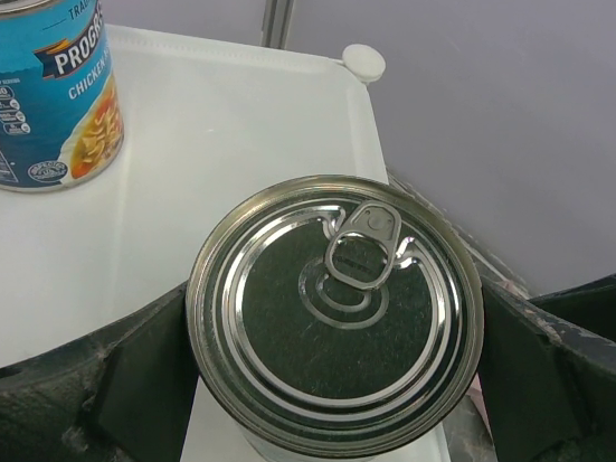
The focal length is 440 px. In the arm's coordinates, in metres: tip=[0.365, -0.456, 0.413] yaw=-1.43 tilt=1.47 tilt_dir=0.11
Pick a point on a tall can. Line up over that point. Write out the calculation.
Tall can: pixel (334, 303)
Where the gripper would land: (338, 283)
Error right in the image ≈ -0.009 m
Error up in the image ≈ -0.021 m
Image right, in the arm's axes = (cos(yaw), sin(yaw)) = (cos(-1.43), sin(-1.43)) = (0.140, -0.990)
Image up, in the arm's axes = (-sin(yaw), cos(yaw)) = (0.990, 0.140)
Move = error right × image right + error up × image up = -0.009 × (0.140, -0.990) + (-0.021) × (0.990, 0.140) = (-0.022, 0.006) m
Target = tip + move = (0.365, -0.456) + (-0.022, 0.006) = (0.343, -0.450) m
Distance to move = √((-0.022)² + 0.006²) = 0.023 m
Lined up before the move (within 0.02 m)? 0.023 ≥ 0.02, so no
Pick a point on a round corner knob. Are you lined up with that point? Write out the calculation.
Round corner knob: pixel (365, 60)
Where the gripper would land: (338, 283)
Error right in the image ≈ 0.041 m
Error up in the image ≈ 0.231 m
Image right, in the arm's axes = (cos(yaw), sin(yaw)) = (cos(-1.43), sin(-1.43)) = (0.140, -0.990)
Image up, in the arm's axes = (-sin(yaw), cos(yaw)) = (0.990, 0.140)
Move = error right × image right + error up × image up = 0.041 × (0.140, -0.990) + 0.231 × (0.990, 0.140) = (0.234, -0.008) m
Target = tip + move = (0.365, -0.456) + (0.234, -0.008) = (0.599, -0.464) m
Distance to move = √(0.234² + (-0.008)²) = 0.234 m
Lined up (within 0.02 m)? 0.234 ≥ 0.02, so no
